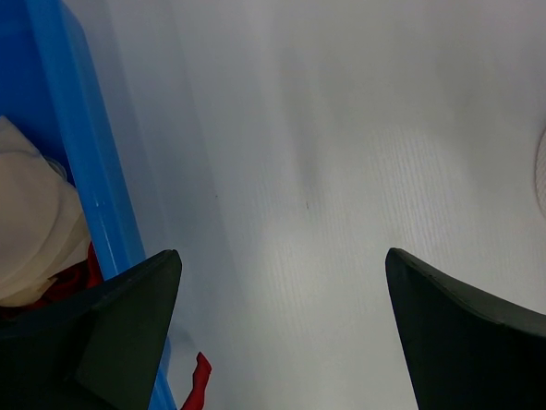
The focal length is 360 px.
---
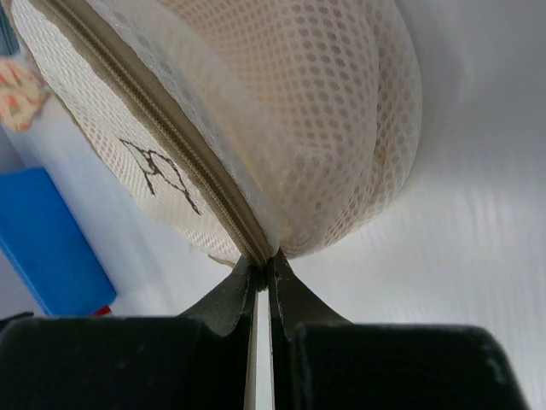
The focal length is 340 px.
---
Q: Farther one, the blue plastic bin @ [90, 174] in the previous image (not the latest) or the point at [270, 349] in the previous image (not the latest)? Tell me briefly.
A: The point at [270, 349] in the previous image (not the latest) is further away.
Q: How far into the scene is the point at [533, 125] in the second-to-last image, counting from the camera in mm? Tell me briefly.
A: Roughly 344 millimetres from the viewpoint.
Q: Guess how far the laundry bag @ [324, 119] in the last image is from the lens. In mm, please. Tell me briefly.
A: The depth is 116 millimetres.
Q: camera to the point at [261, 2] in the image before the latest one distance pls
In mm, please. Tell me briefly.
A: The point at [261, 2] in the image before the latest one sits about 320 millimetres away.
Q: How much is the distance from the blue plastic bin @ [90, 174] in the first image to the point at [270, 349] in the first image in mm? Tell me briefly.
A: The distance is about 242 millimetres.
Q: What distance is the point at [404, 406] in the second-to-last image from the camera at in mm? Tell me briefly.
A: That's 372 millimetres.
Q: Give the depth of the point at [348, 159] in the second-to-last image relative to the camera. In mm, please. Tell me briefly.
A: 339 millimetres from the camera.
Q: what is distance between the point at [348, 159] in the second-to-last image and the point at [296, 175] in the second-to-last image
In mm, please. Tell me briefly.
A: Roughly 51 millimetres.
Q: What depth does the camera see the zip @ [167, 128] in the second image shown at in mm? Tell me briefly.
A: Estimated at 93 millimetres.
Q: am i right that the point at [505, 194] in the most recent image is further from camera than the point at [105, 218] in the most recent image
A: Nope
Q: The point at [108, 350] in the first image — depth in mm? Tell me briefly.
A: 90 millimetres or so.
